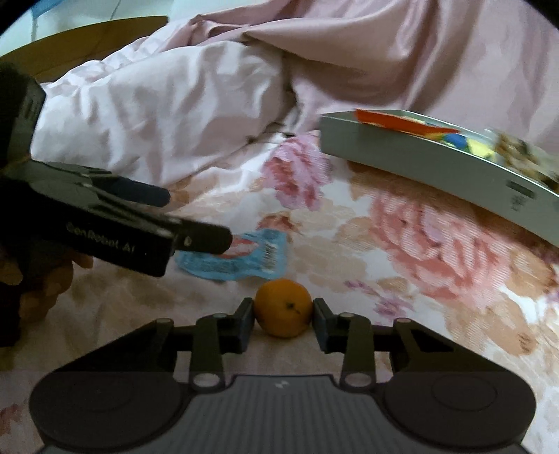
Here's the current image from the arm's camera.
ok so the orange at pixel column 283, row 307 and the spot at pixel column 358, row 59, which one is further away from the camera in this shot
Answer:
spot at pixel column 358, row 59
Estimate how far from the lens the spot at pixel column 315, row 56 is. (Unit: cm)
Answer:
30.0
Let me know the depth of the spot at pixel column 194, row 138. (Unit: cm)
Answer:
27.5
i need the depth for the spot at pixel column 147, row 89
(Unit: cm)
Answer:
21.6
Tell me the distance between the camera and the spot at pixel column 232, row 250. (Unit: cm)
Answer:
20.6
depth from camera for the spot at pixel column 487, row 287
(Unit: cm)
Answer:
16.6
